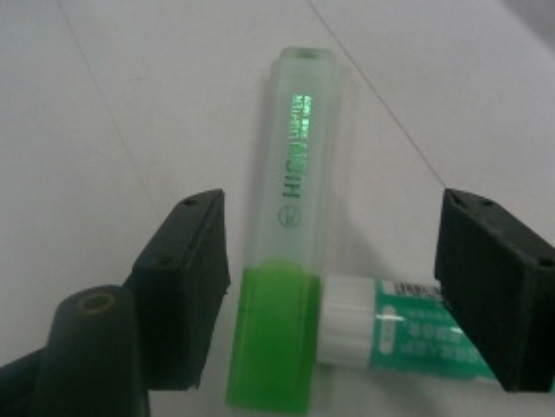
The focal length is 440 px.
1. So is the point at (91, 213) further from the camera than 70 millimetres, would you say?
yes
2. If you measured from the camera, how much farther would the point at (285, 19) be than the point at (351, 213)? Roughly is fine. Write numbers in words.
twenty-six millimetres
3. need distance the glue stick at (401, 337) to the green highlighter at (289, 229)
Roughly is fine. Write numbers in words.
forty-five millimetres
